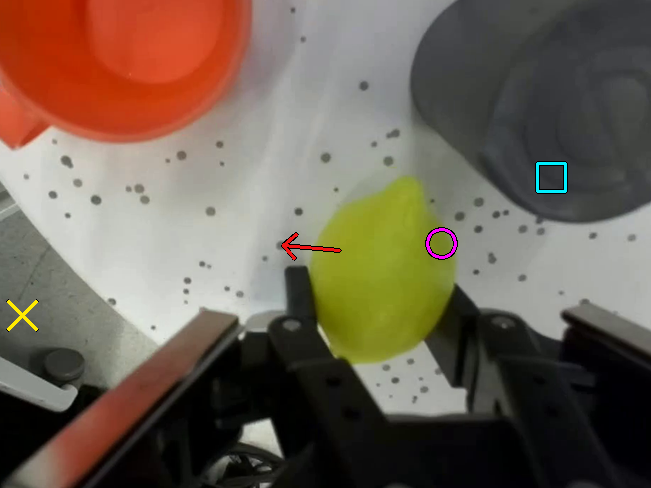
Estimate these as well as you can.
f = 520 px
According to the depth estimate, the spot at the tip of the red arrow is 17.0 cm from the camera.
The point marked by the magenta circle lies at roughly 14.1 cm from the camera.
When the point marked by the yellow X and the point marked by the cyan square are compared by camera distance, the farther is the point marked by the yellow X.
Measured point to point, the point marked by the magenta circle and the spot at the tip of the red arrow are 5.3 cm apart.
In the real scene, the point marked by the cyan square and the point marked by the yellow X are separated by 84.2 cm, point to point.
